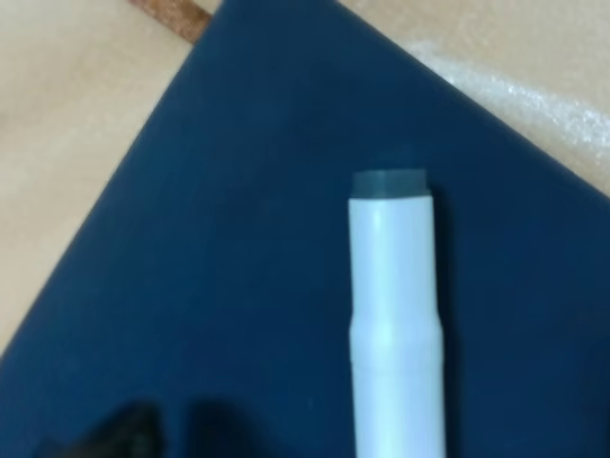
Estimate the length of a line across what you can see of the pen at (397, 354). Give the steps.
Real size ≈ 1.9 cm
Edges: (350, 357), (444, 353)
Apparent size = √((444 − 350)² + (357 − 353)²) = 94 px
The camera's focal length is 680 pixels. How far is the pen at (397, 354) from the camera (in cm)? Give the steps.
Distance from the camera = focal length × real size ÷ apparent size = 680 × 1.9 ÷ 94 = 13.7 cm
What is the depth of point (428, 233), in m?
0.136
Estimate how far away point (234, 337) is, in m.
0.152
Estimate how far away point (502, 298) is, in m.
0.158
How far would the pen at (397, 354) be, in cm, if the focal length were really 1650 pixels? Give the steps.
Distance from the camera = focal length × real size ÷ apparent size = 1650 × 1.9 ÷ 94 = 33.4 cm
